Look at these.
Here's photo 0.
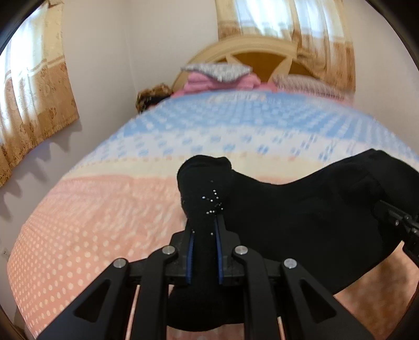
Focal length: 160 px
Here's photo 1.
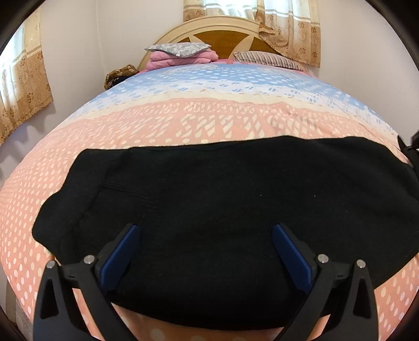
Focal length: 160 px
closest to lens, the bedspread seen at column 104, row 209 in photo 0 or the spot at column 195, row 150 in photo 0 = bedspread seen at column 104, row 209 in photo 0
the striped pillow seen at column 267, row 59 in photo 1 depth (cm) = 104.0
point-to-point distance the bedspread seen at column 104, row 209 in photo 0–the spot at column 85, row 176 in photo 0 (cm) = 18.0
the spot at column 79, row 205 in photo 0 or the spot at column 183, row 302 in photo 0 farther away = spot at column 79, row 205 in photo 0
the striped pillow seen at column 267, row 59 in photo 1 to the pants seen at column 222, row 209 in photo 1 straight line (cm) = 152.2
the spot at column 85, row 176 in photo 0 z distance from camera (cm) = 32.6
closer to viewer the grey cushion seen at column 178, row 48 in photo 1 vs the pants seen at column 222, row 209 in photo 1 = pants
